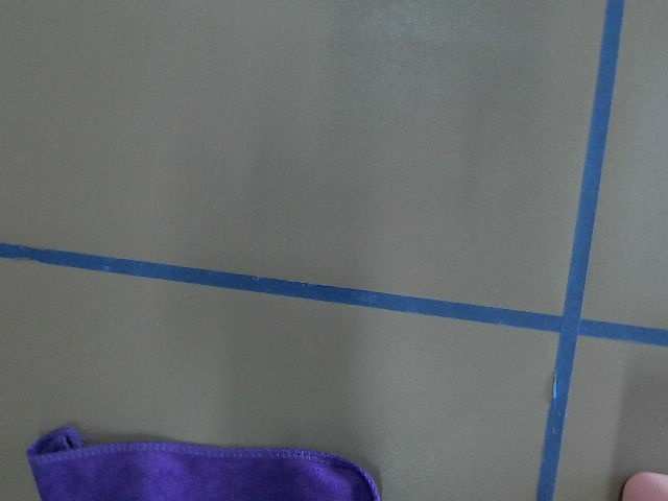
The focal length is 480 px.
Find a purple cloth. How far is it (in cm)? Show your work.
Position in the image: (130, 470)
Opposite edges: (30, 464), (353, 464)
Size in the image = 353 − 30 = 323 px
True size ≈ 20.3 cm
Depth = focal length × true size / size in the image = 480 × 20.3 / 323 = 30.2 cm
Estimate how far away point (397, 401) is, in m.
0.298
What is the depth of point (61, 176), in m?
0.312
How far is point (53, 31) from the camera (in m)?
0.310
